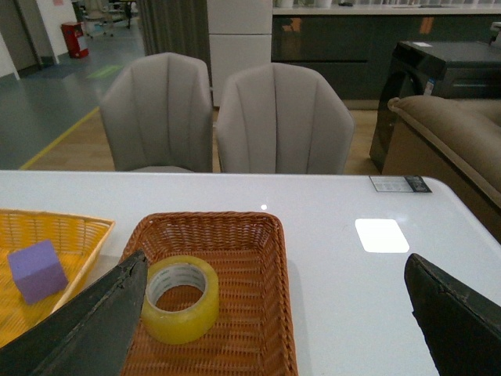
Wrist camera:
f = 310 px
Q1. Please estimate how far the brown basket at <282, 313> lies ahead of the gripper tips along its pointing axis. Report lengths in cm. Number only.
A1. 18.3

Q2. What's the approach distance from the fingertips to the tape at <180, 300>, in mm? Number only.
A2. 243

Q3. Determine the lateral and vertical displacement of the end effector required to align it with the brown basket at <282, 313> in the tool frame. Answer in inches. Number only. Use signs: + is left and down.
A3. [-1.2, 10.0]

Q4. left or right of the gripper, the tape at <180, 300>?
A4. left

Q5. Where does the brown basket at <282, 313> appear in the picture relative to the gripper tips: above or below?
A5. below

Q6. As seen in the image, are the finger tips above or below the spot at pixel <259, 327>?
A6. above

